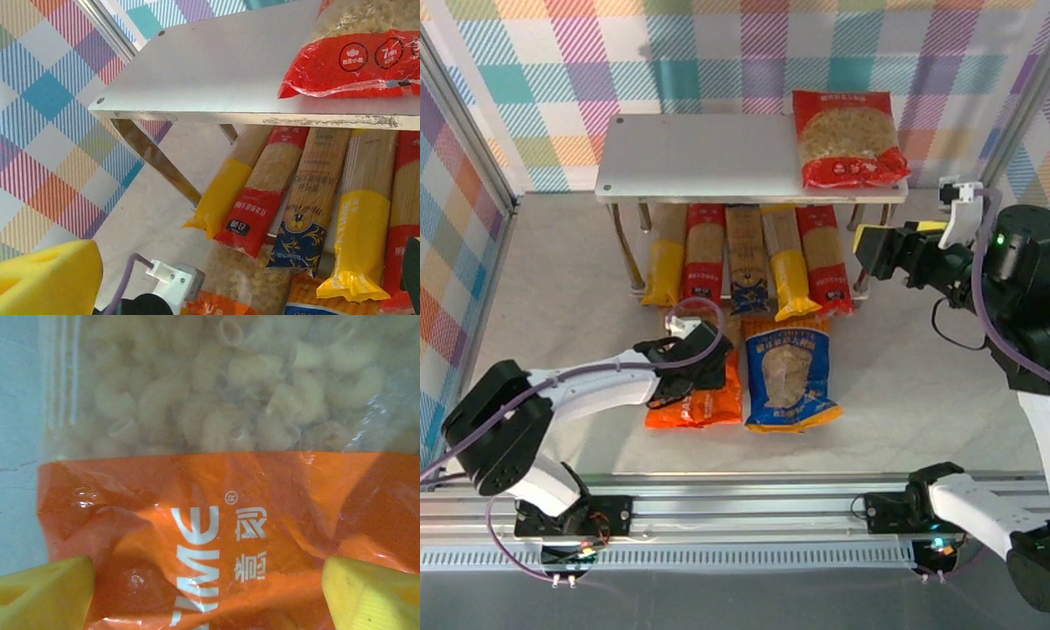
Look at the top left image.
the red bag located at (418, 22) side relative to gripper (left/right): right
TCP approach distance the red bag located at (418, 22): 17 centimeters
